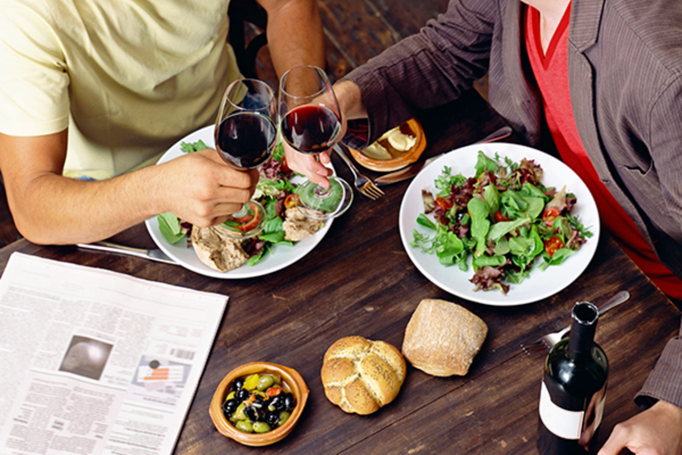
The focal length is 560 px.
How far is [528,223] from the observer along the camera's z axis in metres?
1.27

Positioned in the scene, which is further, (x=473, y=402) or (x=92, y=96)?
(x=92, y=96)

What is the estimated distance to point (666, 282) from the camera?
59.3 inches

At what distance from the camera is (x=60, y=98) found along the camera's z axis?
138 cm

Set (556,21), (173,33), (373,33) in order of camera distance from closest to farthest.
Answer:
(556,21) → (173,33) → (373,33)

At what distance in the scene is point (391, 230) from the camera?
138cm

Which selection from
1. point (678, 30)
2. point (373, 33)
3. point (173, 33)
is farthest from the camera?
point (373, 33)

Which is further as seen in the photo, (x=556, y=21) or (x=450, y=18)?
(x=450, y=18)

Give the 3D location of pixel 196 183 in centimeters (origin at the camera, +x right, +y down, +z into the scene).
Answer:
(-30, -9, 115)

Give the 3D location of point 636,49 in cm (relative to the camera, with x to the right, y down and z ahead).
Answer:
(56, -34, 106)

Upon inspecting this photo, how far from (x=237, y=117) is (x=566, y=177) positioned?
31.8 inches

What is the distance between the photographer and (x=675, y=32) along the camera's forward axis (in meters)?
1.03

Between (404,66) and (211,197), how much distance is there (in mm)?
712

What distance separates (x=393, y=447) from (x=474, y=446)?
0.51 ft

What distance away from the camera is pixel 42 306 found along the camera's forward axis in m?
1.30

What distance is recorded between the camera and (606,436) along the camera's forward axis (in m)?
1.06

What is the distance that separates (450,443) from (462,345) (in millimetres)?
190

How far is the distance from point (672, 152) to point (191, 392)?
107cm

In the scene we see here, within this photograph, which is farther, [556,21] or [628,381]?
[556,21]

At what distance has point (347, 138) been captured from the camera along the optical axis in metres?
1.49

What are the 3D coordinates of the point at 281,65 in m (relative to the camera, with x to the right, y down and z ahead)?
(-0.20, -0.54, 1.85)

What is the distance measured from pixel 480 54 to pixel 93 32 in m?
1.06

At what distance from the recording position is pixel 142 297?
1.32m
